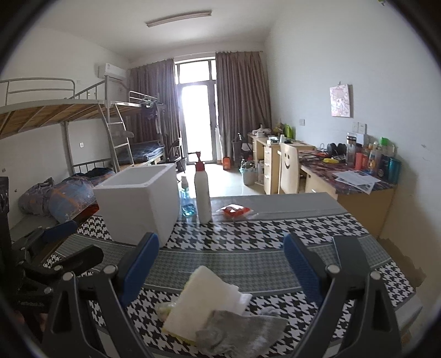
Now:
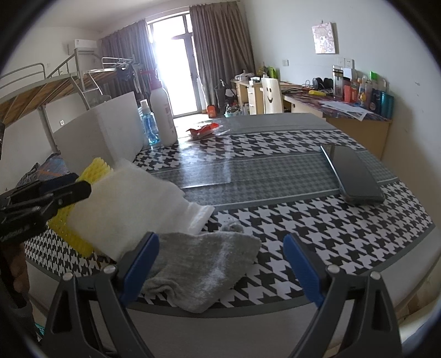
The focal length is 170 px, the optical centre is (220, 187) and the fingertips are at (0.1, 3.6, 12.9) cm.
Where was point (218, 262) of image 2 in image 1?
[261, 333]
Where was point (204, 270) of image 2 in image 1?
[252, 337]
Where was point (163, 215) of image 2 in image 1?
[222, 302]
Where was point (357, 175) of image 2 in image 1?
[356, 265]
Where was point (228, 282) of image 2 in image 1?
[269, 344]
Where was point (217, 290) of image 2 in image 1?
[262, 349]
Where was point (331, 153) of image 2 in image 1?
[339, 245]
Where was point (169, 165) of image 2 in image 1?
[210, 247]
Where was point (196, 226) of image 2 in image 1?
[241, 307]
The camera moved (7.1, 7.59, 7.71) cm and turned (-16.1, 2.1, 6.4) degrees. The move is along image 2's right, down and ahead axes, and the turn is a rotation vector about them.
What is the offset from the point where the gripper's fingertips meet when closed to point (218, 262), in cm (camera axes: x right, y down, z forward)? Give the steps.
In image 1: (261, 333)
Lens distortion: too large to triangulate
Estimated depth ≈ 13.6 cm
Right of the camera ≈ -0.2 cm
Down from the camera ≈ 6.5 cm
From the fingertips = (right, down, depth) − fingertips = (-0.2, 6.5, 13.6) − (0.1, 3.6, 12.9) = (-0.3, 2.9, 0.7) cm
Between the fingers? no
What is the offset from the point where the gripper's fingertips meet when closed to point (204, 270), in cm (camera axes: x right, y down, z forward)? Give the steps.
In image 1: (252, 337)
Lens distortion: too large to triangulate
Estimated depth ≈ 13.8 cm
Right of the camera ≈ -1.4 cm
Down from the camera ≈ 7.4 cm
From the fingertips = (right, down, depth) − fingertips = (-1.4, 7.4, 13.8) − (0.1, 3.6, 12.9) = (-1.5, 3.8, 0.9) cm
Between the fingers? no
